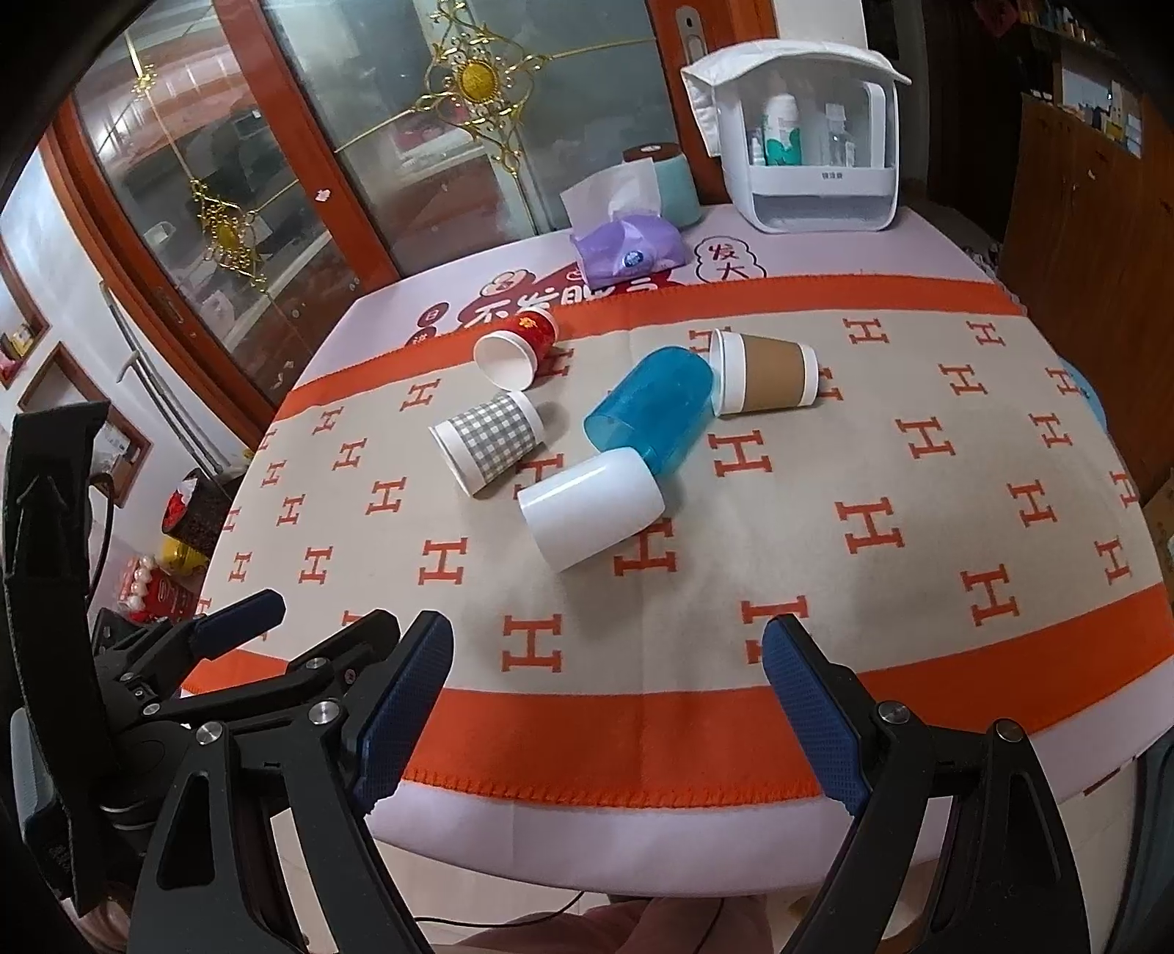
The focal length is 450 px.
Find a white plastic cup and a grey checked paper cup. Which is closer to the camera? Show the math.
White plastic cup: at (580, 511), depth ~ 31.0 cm
Grey checked paper cup: at (486, 439), depth ~ 36.9 cm
Depths: 31.0 < 36.9
Closer: white plastic cup
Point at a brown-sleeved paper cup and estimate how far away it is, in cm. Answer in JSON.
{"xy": [756, 372], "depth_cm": 33.8}
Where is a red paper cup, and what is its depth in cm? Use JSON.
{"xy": [507, 356], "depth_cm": 44.6}
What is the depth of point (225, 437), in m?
1.129
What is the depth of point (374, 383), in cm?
57.9
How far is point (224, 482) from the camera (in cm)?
120.7
